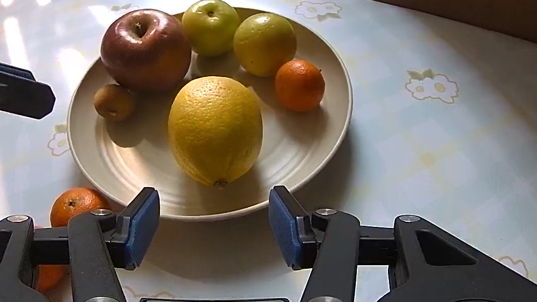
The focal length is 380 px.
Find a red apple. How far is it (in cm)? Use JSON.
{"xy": [144, 50], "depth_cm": 25.6}
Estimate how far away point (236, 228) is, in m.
0.217
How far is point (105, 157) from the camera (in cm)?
25.4
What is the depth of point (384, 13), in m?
0.345
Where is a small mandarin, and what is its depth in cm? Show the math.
Position in the image: (300, 85)
Opposite edges: (299, 59), (299, 112)
Size in the image = 112 - 59 = 53 px
Real size ≈ 3.5 cm
Distance = focal length * real size / size in the image = 380 * 3.5 / 53 = 25.1 cm
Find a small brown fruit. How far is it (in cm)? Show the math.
Position in the image: (115, 101)
Opposite edges: (95, 94), (133, 113)
Size in the image = sqrt((133 - 95)^2 + (113 - 94)^2) = 42 px
Real size ≈ 3.1 cm
Distance = focal length * real size / size in the image = 380 * 3.1 / 42 = 28.0 cm
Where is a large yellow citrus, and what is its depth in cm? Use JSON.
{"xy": [215, 130], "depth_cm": 20.1}
